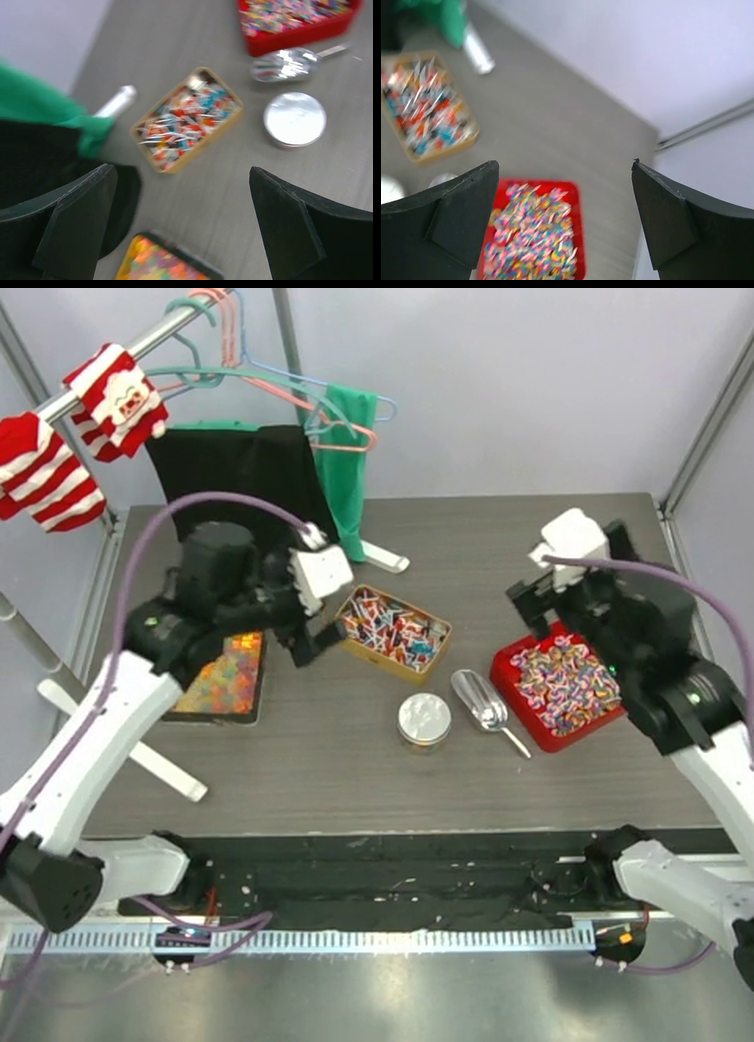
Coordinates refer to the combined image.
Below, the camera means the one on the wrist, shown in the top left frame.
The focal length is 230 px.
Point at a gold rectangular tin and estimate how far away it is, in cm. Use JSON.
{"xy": [204, 144], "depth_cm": 42.9}
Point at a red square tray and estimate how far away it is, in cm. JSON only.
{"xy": [292, 39], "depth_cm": 40.7}
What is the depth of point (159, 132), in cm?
46.5
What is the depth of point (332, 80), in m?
0.399
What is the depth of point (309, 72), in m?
0.388
